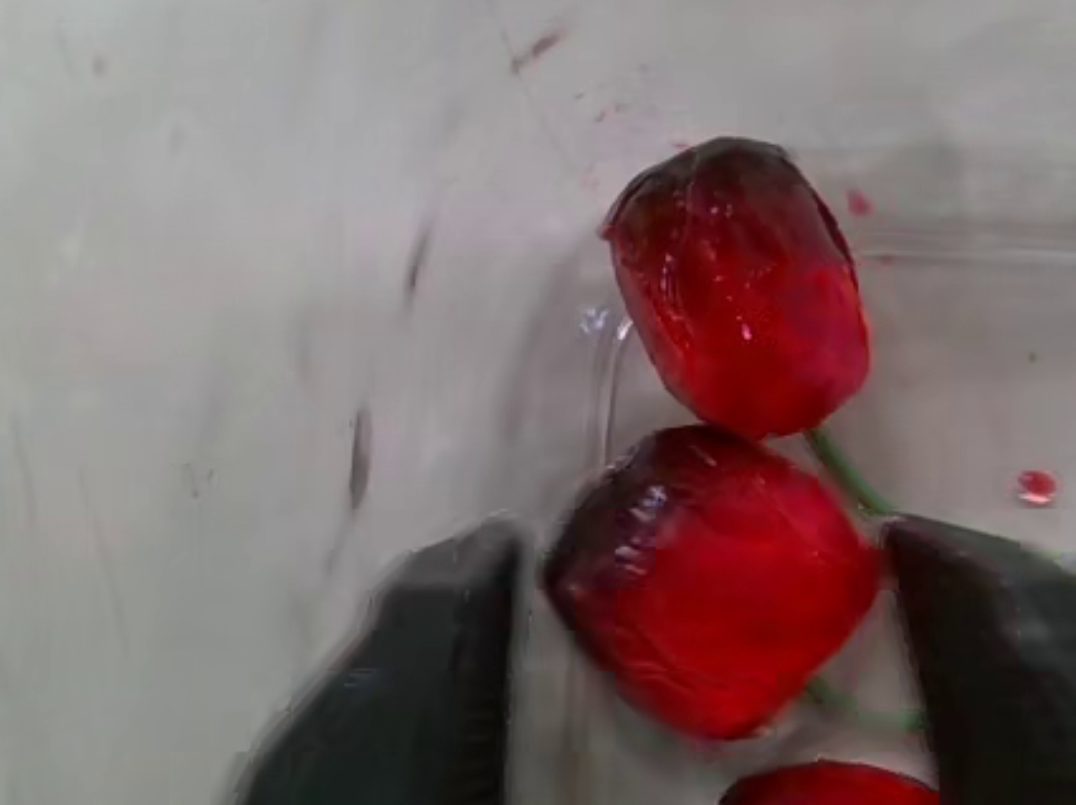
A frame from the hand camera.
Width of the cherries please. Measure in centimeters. 2.8
